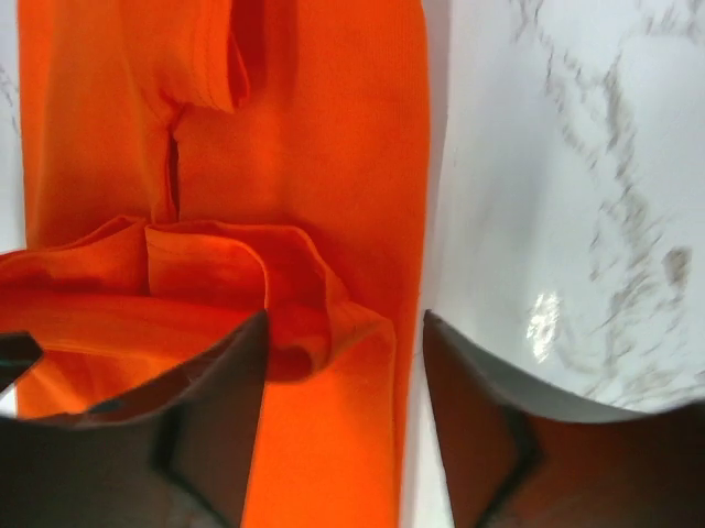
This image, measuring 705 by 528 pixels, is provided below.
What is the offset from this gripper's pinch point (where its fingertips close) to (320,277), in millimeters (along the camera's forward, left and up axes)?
(25, 10, 16)

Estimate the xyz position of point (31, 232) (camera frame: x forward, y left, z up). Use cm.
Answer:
(22.3, 16.7, 1.7)

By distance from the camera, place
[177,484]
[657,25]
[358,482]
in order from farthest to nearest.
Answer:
[358,482]
[657,25]
[177,484]

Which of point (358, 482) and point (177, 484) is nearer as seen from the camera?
point (177, 484)

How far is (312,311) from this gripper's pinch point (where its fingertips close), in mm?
24

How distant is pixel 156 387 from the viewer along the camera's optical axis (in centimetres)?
8.6

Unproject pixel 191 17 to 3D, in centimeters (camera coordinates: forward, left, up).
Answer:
(15.3, 5.7, 8.9)

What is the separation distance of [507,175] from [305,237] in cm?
8.3

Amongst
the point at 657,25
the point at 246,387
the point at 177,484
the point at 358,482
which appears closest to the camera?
the point at 177,484

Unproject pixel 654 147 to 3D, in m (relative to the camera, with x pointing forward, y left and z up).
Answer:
(0.150, -0.107, 0.041)

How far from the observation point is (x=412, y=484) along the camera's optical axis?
19.4 centimetres

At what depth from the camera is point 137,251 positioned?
19.2 centimetres

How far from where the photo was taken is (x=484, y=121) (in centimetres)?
16.6

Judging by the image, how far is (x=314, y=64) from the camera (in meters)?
0.172

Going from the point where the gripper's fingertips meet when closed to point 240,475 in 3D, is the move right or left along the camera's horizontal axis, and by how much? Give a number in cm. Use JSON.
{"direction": "left", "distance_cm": 2.6}

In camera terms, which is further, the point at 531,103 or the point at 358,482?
the point at 358,482

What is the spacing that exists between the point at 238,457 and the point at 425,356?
7.1 centimetres

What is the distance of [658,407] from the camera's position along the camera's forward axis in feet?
0.526

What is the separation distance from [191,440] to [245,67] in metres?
0.151

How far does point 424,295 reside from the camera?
0.181 metres

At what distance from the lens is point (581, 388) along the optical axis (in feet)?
0.550

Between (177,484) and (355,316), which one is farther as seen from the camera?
(355,316)

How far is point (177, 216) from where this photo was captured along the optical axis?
0.643 feet

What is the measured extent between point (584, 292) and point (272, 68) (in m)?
0.152

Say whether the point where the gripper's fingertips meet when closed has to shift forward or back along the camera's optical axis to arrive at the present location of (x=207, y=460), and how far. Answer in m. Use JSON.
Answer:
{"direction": "back", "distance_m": 0.064}

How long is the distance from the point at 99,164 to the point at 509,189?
187mm

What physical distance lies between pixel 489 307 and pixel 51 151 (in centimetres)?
22.2
